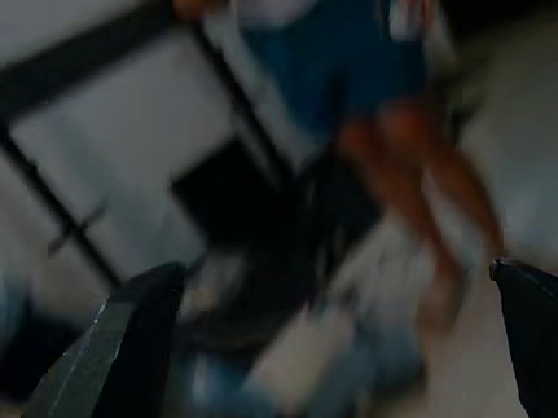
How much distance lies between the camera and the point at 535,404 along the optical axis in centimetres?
9.3

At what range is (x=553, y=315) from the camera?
0.09 metres

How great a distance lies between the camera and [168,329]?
0.337ft

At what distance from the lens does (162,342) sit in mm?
99

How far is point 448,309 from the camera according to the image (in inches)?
48.48

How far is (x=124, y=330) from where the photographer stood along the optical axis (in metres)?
0.08

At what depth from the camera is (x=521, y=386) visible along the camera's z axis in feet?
0.33

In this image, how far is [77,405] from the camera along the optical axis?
0.07 metres

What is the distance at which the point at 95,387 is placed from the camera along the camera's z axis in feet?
0.23
